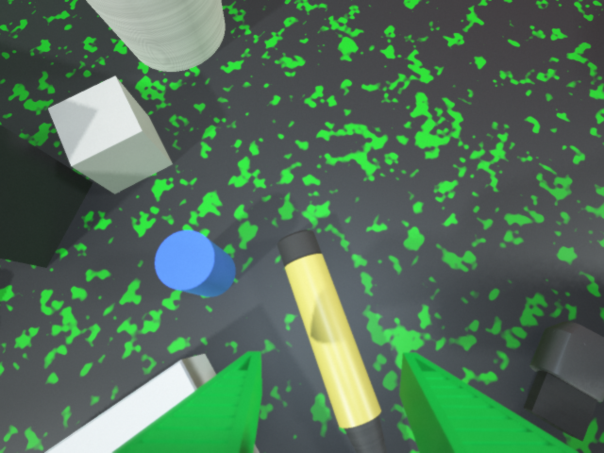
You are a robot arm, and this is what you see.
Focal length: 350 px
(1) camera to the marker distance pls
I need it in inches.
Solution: 5.6 inches.
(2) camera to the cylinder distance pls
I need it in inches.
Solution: 5.3 inches.
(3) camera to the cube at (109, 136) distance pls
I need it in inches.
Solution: 6.1 inches.
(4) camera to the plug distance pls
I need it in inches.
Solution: 5.4 inches.
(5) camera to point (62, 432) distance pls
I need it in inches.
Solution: 6.1 inches.
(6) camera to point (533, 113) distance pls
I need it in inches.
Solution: 7.2 inches.
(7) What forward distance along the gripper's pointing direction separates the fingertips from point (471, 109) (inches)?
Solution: 3.7 inches.
